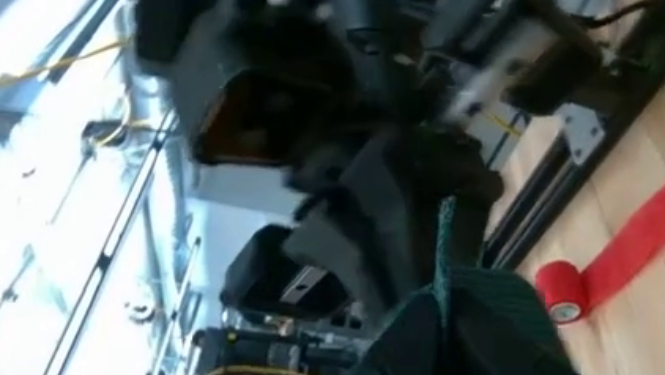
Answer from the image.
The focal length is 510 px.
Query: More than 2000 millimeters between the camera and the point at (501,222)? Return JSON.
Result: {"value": false}
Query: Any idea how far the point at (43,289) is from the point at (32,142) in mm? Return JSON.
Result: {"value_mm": 947}
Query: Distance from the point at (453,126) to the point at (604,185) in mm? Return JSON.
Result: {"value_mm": 400}
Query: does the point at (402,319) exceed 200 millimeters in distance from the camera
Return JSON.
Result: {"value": false}
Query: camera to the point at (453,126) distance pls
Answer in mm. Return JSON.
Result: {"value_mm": 187}
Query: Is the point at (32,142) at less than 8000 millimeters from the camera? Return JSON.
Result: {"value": true}
